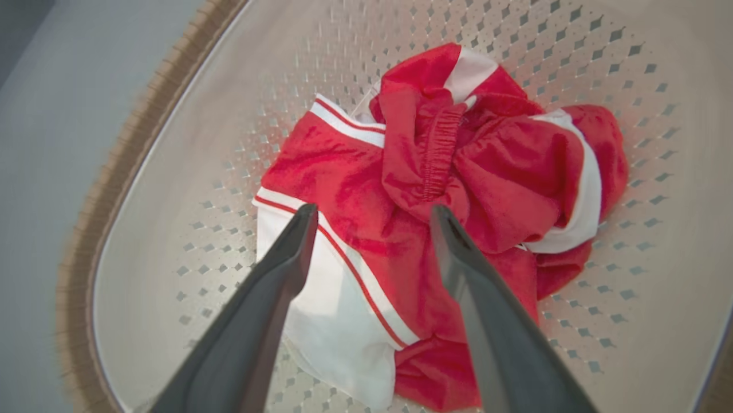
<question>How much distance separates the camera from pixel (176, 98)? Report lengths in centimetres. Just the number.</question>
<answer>12.5</answer>
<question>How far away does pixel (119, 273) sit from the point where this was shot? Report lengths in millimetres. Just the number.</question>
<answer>122</answer>
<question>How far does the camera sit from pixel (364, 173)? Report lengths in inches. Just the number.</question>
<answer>6.7</answer>
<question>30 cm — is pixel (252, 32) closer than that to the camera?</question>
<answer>yes</answer>
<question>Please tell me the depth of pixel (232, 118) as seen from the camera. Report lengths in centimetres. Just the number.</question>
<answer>15.5</answer>
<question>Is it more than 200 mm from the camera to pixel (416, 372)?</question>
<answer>no</answer>
